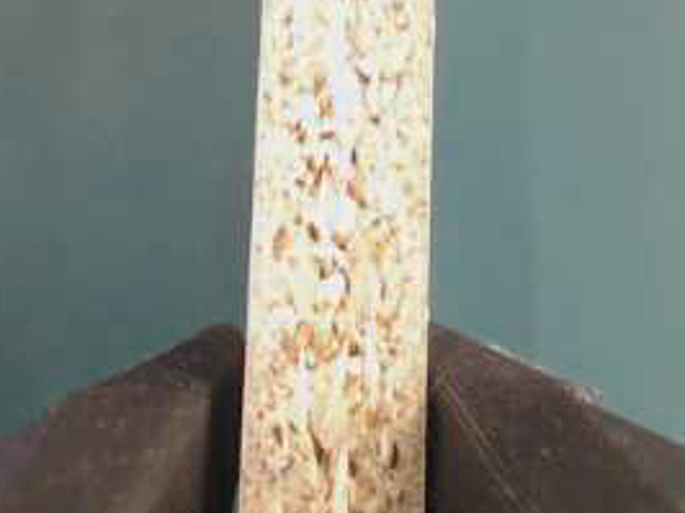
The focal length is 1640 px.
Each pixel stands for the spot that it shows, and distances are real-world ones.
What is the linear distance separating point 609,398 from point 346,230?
68 mm

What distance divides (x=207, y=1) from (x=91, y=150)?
23 mm

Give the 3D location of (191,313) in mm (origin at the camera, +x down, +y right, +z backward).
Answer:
(7, -17, -189)

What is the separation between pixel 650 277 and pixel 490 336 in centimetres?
2.1

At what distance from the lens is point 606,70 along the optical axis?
202mm

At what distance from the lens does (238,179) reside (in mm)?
194

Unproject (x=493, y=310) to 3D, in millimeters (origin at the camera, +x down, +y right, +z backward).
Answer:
(6, 18, -194)

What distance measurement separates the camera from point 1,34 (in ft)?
0.639

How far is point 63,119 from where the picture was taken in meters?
0.193

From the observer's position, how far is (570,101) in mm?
201

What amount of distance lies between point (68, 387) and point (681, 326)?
0.072 m

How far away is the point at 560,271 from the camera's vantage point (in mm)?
196

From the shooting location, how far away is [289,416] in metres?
0.130

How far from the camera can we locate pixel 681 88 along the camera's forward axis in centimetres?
20.2

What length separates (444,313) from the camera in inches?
7.61

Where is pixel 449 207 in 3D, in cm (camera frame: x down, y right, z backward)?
(-0.6, 1.3, -19.6)

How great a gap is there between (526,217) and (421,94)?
6.1 cm
